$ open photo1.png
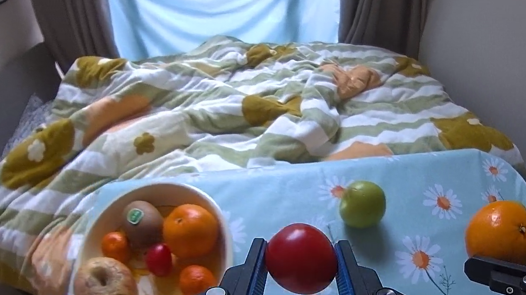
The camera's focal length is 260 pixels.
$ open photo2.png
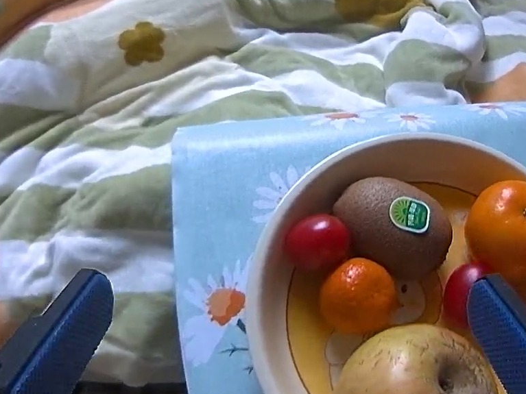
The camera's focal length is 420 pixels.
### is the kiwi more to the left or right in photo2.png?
right

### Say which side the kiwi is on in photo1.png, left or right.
left

